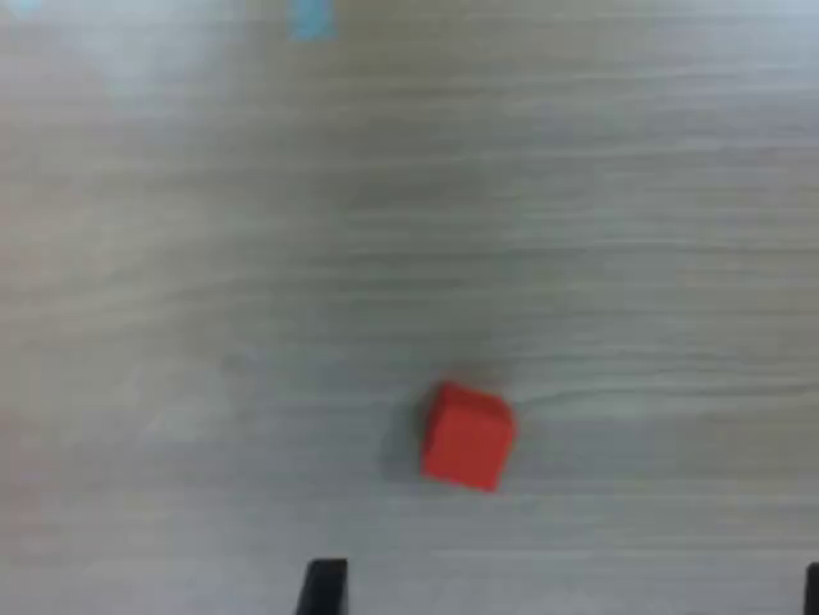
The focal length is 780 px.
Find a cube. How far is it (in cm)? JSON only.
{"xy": [470, 434], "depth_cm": 25.5}
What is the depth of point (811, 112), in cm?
25.7
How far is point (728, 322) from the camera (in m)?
0.276
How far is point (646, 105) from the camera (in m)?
0.256
